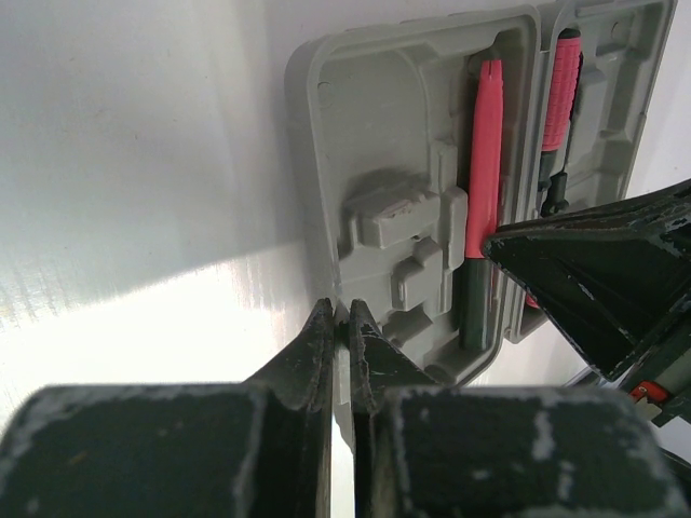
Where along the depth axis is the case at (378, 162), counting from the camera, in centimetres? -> 17.1 centimetres
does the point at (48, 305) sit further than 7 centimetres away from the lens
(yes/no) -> yes
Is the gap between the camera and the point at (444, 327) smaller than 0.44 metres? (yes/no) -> yes
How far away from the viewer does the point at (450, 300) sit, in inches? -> 9.3 inches
